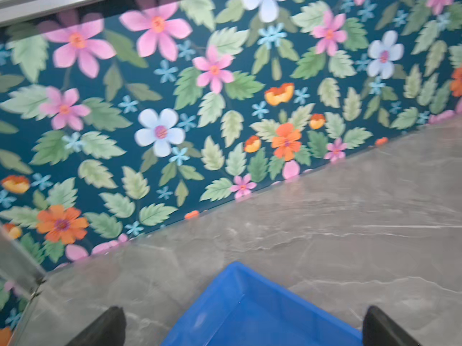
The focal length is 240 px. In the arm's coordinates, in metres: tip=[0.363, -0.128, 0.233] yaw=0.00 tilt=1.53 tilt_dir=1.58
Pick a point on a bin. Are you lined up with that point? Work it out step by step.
Bin: at (250, 341)
Where the gripper would land if lowered vertically: below the image
Error right in the image ~ -0.037 m
Error up in the image ~ 0.113 m
Image right, in the arm's axes = (cos(yaw), sin(yaw)) = (cos(0.00), sin(0.00)) = (1.000, 0.000)
Image up, in the arm's axes = (-sin(yaw), cos(yaw)) = (0.000, 1.000)
Move = error right * image right + error up * image up = -0.037 * (1.000, 0.000) + 0.113 * (0.000, 1.000) = (-0.037, 0.113) m
New position = tip + move = (0.363, -0.128) + (-0.037, 0.113) = (0.326, -0.015) m
Length of the move = sqrt((-0.037)**2 + 0.113**2) = 0.119 m
Lined up (within 0.02 m)? 0.119 >= 0.02, so no
